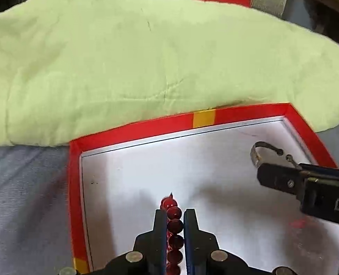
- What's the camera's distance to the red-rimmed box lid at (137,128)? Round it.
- About 21 cm.
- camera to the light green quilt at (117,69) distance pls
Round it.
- The depth is 18 cm.
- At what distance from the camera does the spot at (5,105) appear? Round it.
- About 14 cm.
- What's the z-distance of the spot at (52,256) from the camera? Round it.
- That's 14 cm.
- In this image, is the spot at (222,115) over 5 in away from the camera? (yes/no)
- Yes.
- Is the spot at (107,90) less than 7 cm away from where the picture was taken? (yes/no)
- No.
